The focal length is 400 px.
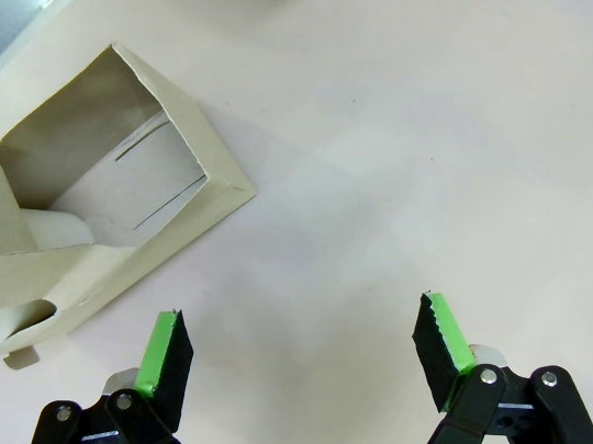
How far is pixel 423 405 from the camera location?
0.742 feet

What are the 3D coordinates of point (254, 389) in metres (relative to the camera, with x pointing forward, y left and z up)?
(0.237, 0.026, -0.107)

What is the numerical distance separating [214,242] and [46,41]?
8.98 inches

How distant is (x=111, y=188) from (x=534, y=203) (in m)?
0.279

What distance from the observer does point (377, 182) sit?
0.234 m

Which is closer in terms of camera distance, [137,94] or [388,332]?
[137,94]

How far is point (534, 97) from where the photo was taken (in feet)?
0.739

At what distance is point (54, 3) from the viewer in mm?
1227

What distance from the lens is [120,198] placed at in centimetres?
24.9

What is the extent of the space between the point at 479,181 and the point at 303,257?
0.388 feet

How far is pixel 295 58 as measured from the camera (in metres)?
0.241

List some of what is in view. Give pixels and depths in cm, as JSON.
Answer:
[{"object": "carrier", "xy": [92, 222], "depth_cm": 25.0}]

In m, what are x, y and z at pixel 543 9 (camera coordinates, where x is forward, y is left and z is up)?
(0.225, -0.185, 0.156)

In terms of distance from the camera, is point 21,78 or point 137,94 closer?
point 137,94

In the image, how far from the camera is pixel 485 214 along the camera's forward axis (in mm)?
227

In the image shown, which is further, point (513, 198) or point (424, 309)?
point (513, 198)

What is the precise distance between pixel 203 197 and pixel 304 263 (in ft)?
0.275

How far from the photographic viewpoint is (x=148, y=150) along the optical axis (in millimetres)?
248
